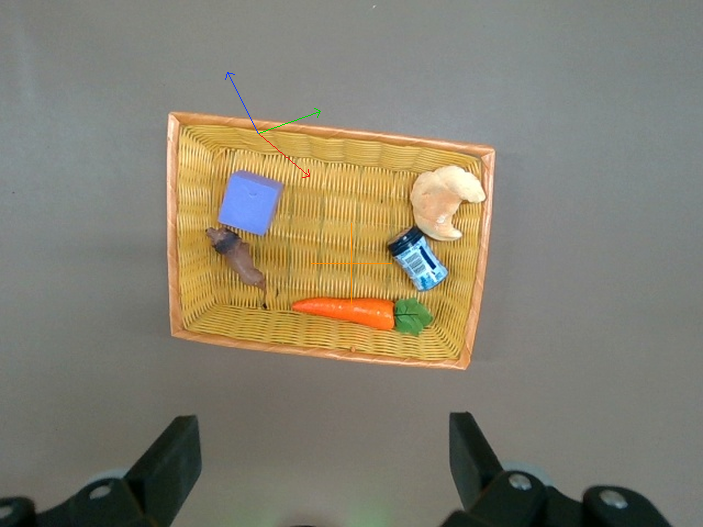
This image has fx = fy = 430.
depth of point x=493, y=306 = 0.586 meters
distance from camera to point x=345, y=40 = 0.532 meters
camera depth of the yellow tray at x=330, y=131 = 0.495 meters
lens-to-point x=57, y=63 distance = 0.545 meters
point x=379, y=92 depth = 0.542 meters
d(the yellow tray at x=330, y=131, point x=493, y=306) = 0.320 meters
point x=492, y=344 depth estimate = 0.595 meters
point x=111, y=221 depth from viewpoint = 0.578 meters
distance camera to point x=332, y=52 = 0.535 meters
